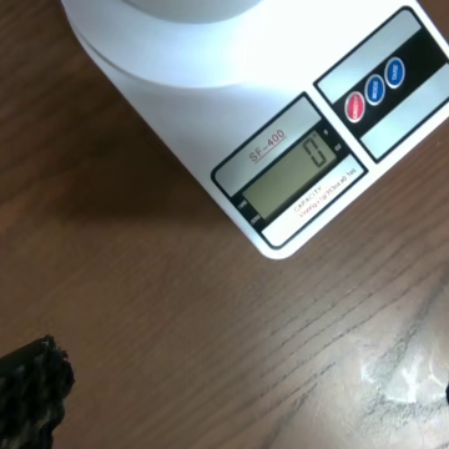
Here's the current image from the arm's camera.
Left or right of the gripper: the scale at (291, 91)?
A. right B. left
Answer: A.
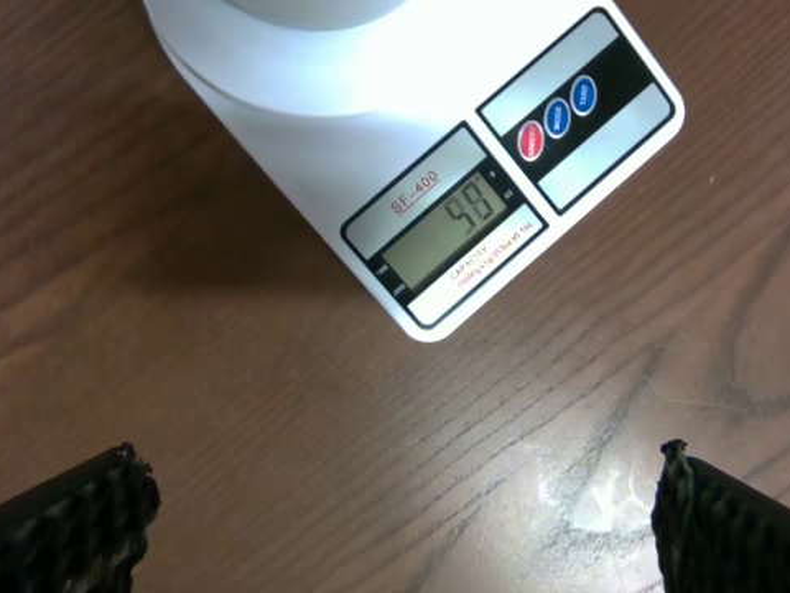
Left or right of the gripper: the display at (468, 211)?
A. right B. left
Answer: A.
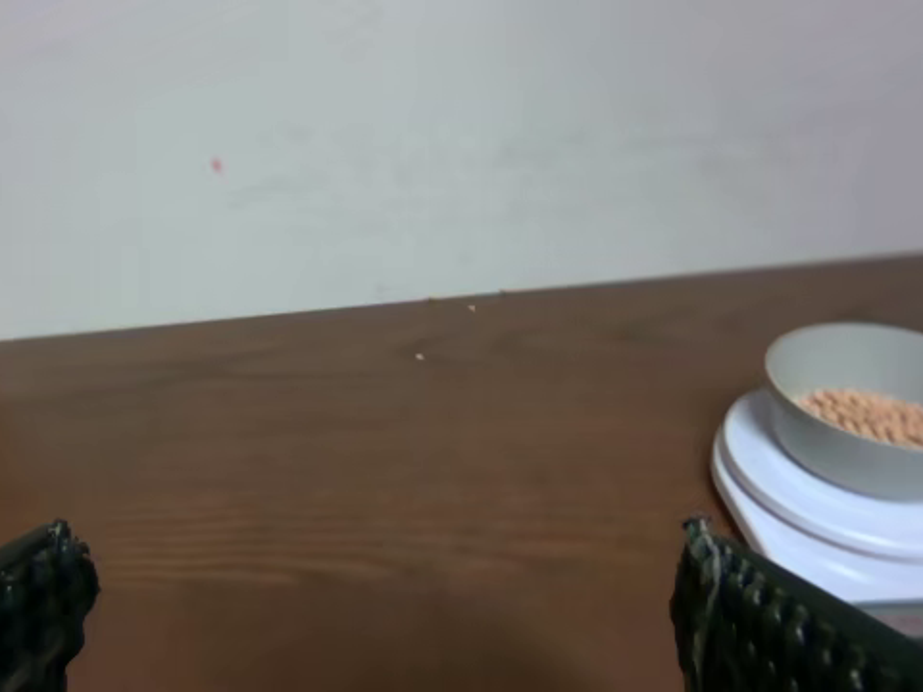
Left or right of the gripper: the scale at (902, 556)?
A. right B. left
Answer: A.
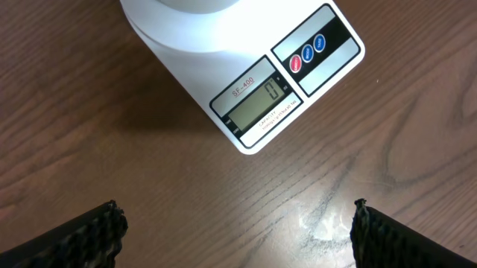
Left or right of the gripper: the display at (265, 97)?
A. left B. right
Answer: B.
